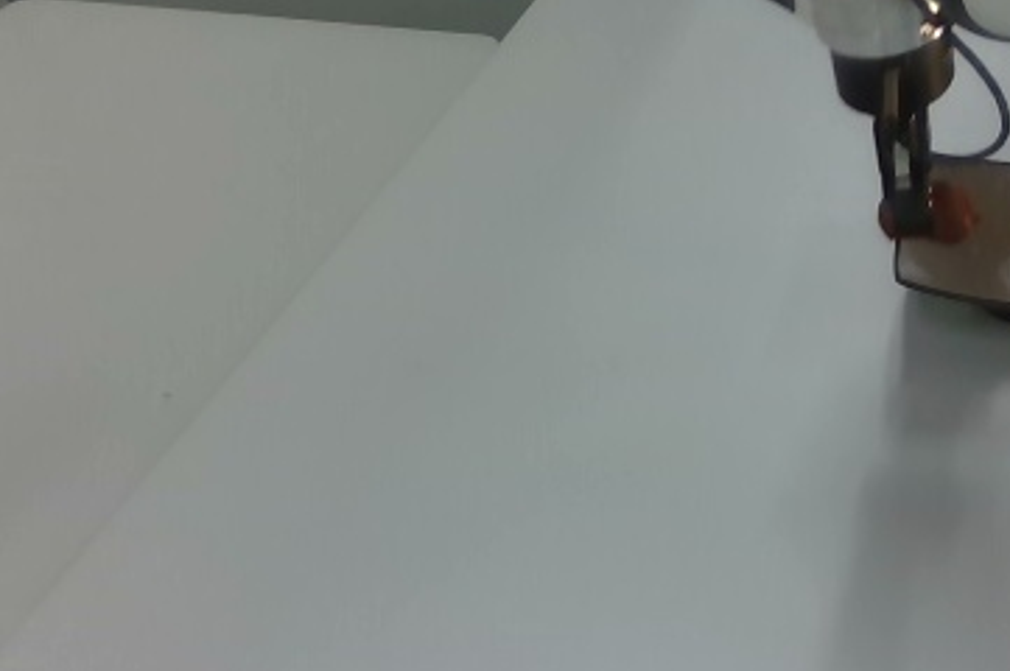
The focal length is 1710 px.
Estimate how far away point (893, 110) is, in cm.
108.6
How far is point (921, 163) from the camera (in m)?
1.14
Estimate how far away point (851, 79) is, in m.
1.08
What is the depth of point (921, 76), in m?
1.07
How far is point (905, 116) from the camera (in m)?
1.09
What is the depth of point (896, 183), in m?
1.10
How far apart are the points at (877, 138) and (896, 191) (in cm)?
4.6
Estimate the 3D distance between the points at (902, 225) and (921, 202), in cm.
6.6
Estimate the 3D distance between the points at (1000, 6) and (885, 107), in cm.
18.8
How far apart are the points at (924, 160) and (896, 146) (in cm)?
4.0
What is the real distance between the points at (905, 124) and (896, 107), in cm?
1.5
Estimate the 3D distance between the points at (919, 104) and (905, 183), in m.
0.05
